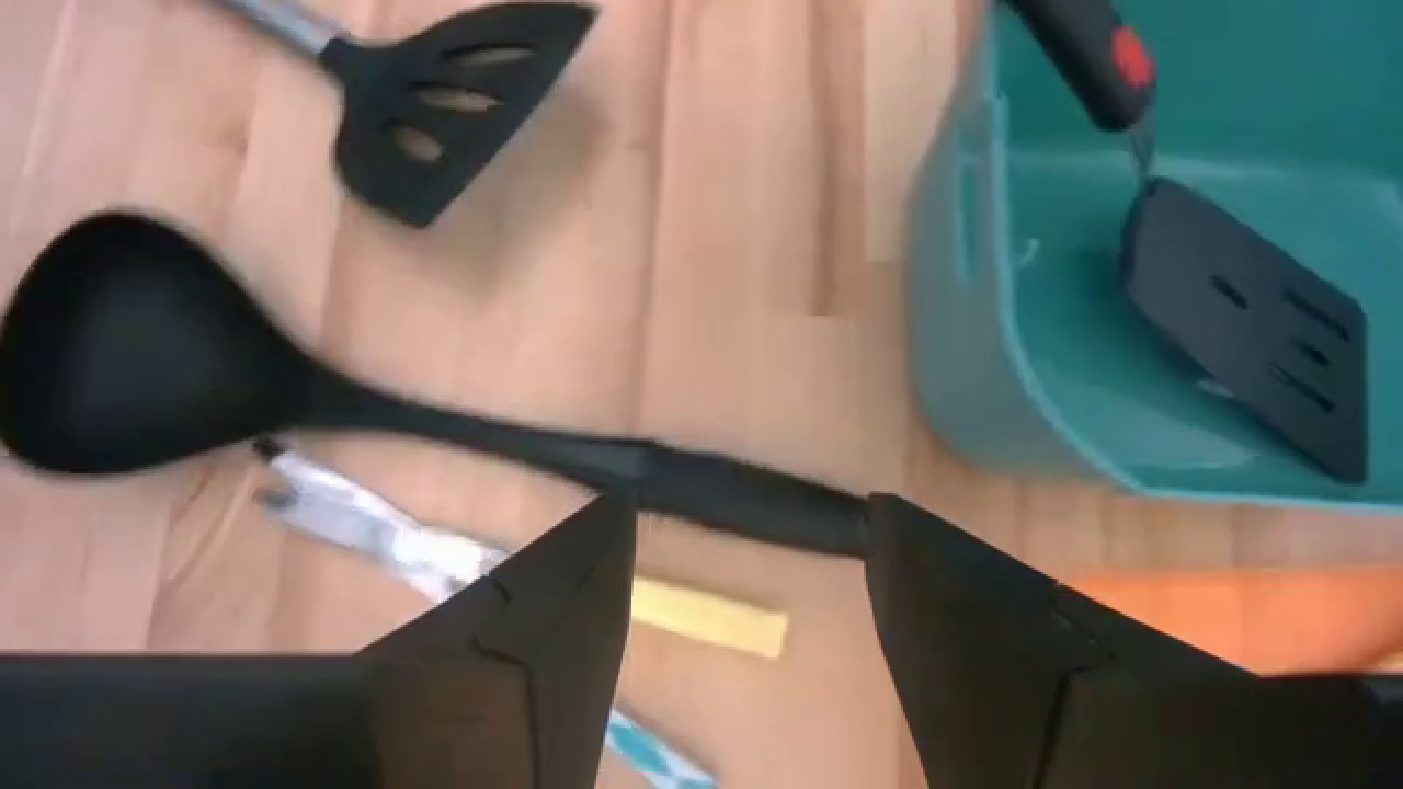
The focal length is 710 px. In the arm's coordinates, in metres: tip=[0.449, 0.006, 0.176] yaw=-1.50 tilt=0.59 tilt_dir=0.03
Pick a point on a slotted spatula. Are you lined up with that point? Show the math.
Slotted spatula: pixel (450, 99)
Spot straight below the gripper: (708, 548)
Offset right in the image ≈ -0.110 m
Offset up in the image ≈ 0.183 m
Image right, in the arm's axes = (cos(yaw), sin(yaw)) = (cos(-1.50), sin(-1.50)) = (0.071, -0.997)
Image up, in the arm's axes = (-sin(yaw), cos(yaw)) = (0.997, 0.071)
Move = offset right · image right + offset up · image up = -0.110 · (0.071, -0.997) + 0.183 · (0.997, 0.071) = (0.175, 0.123) m
Target = tip + move = (0.449, 0.006) + (0.175, 0.123) = (0.624, 0.129) m
Distance to move = √(0.175² + 0.123²) = 0.214 m
Lined up (within 0.02 m)? 0.214 ≥ 0.02, so no
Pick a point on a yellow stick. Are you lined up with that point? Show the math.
Yellow stick: pixel (706, 619)
Spot straight below the gripper: (708, 548)
Offset right in the image ≈ -0.001 m
Offset up in the image ≈ -0.027 m
Image right, in the arm's axes = (cos(yaw), sin(yaw)) = (cos(-1.50), sin(-1.50)) = (0.071, -0.997)
Image up, in the arm's axes = (-sin(yaw), cos(yaw)) = (0.997, 0.071)
Move = offset right · image right + offset up · image up = -0.001 · (0.071, -0.997) + (-0.027) · (0.997, 0.071) = (-0.027, -0.001) m
Target = tip + move = (0.449, 0.006) + (-0.027, -0.001) = (0.422, 0.005) m
Distance to move = √((-0.027)² + (-0.001)²) = 0.027 m
Lined up (within 0.02 m)? 0.027 ≥ 0.02, so no
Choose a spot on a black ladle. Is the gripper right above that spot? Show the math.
Black ladle: pixel (329, 395)
Spot straight below the gripper: (708, 548)
Offset right in the image ≈ -0.151 m
Offset up in the image ≈ 0.058 m
Image right, in the arm's axes = (cos(yaw), sin(yaw)) = (cos(-1.50), sin(-1.50)) = (0.071, -0.997)
Image up, in the arm's axes = (-sin(yaw), cos(yaw)) = (0.997, 0.071)
Move = offset right · image right + offset up · image up = -0.151 · (0.071, -0.997) + 0.058 · (0.997, 0.071) = (0.047, 0.155) m
Target = tip + move = (0.449, 0.006) + (0.047, 0.155) = (0.496, 0.161) m
Distance to move = √(0.047² + 0.155²) = 0.162 m
Lined up (within 0.02 m)? 0.162 ≥ 0.02, so no
